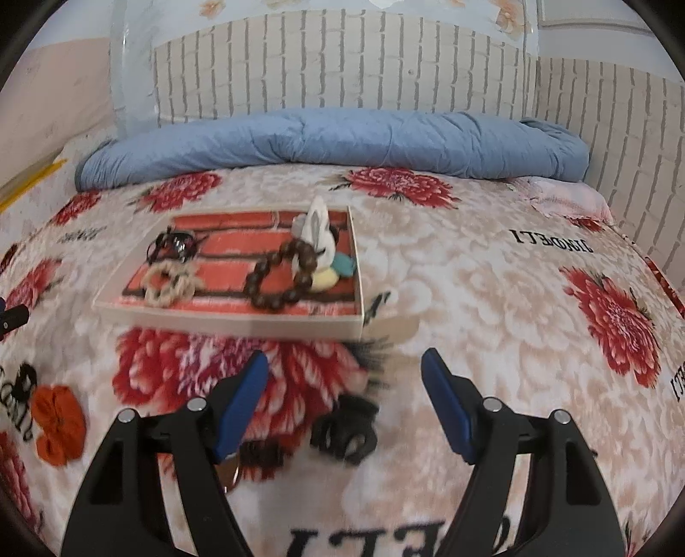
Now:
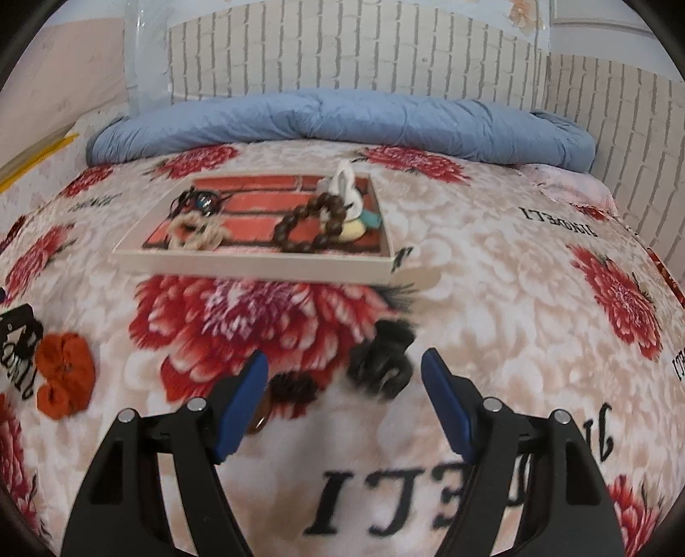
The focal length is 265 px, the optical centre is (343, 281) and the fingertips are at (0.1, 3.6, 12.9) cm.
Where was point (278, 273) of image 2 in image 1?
[247, 331]
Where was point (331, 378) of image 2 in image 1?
[299, 443]
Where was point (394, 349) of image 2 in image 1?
[359, 420]
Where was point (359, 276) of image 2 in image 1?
[329, 333]
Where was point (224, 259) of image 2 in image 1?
[194, 318]
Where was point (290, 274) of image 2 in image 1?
[259, 332]
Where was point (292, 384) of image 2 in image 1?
[259, 453]
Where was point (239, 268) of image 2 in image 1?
[210, 326]
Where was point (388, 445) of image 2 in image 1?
[351, 509]
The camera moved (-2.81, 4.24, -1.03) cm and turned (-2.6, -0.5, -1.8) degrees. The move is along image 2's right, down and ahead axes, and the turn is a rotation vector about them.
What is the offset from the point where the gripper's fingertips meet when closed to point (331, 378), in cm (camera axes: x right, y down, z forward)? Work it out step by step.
In image 1: (299, 443)
Lens distortion: too large to triangulate
Estimated depth ≈ 19.0 cm
Right of the camera ≈ -0.9 cm
Down from the camera ≈ 7.3 cm
From the fingertips = (right, down, depth) - fingertips = (-0.9, 7.3, 19.0) - (0.1, 3.6, 12.9) = (-1.0, 3.7, 6.1) cm
Between the fingers? no
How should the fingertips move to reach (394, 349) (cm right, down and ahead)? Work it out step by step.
In image 1: (359, 420)
Lens distortion: too large to triangulate
Estimated depth ≈ 17.9 cm
Right of the camera ≈ 3.6 cm
Down from the camera ≈ 4.8 cm
From the fingertips = (right, down, depth) - fingertips = (3.6, 4.8, 17.9) - (0.1, 3.6, 12.9) = (3.5, 1.2, 5.0) cm
Between the fingers? no
